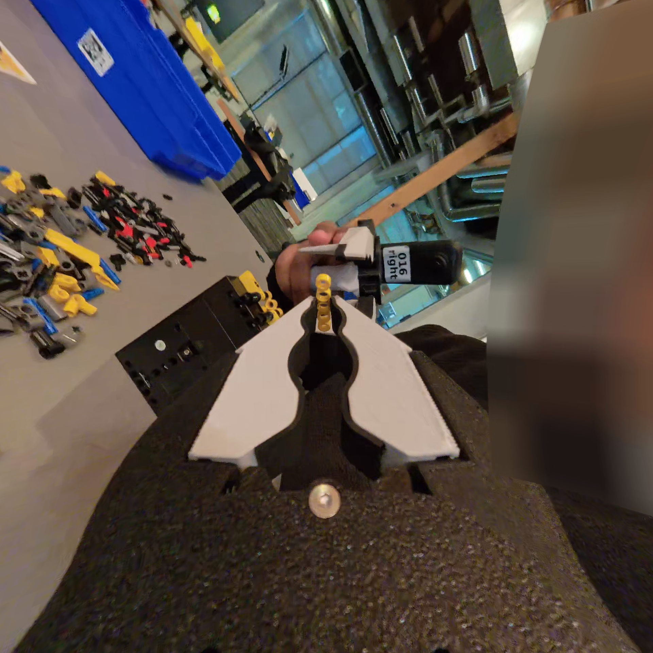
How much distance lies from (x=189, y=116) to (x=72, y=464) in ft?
1.47

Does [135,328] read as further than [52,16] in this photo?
No

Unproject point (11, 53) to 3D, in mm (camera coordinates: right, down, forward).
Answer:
(-313, -271, 272)

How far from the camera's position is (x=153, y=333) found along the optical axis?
0.19 m

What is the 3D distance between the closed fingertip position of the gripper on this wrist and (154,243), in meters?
0.26

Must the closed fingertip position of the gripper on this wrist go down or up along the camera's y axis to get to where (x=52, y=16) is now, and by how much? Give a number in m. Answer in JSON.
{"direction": "up", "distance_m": 0.394}

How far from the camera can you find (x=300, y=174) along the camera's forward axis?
2585 millimetres

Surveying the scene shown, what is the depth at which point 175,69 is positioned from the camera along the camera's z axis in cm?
53.4

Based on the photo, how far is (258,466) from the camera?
0.198 feet

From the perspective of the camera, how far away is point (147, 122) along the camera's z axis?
39.7cm

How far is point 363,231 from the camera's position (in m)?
0.21

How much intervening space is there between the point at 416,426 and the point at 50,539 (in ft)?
0.56

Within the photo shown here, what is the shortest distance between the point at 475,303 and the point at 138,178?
10.922 ft

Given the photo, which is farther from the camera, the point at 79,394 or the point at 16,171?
the point at 16,171

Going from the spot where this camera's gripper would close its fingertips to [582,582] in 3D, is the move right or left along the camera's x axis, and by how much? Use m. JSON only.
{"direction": "right", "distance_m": 0.042}

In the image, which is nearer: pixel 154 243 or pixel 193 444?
pixel 193 444

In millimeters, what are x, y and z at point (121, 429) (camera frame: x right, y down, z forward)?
(-131, 66, 175)

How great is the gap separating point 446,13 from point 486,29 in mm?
1551

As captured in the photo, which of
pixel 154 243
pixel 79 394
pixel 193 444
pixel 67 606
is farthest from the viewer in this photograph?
pixel 154 243

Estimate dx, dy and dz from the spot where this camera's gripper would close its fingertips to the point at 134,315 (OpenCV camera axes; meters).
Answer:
(-0.164, 0.005, 0.081)

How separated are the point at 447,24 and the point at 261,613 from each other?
186.33 inches

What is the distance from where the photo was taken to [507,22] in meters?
1.86

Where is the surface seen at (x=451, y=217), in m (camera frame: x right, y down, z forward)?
(1.786, -1.562, 3.915)

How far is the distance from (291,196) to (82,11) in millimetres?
1457

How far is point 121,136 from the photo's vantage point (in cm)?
38.0

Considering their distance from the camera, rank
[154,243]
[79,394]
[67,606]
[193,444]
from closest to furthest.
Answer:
[67,606] < [193,444] < [79,394] < [154,243]

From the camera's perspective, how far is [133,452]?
6.4cm
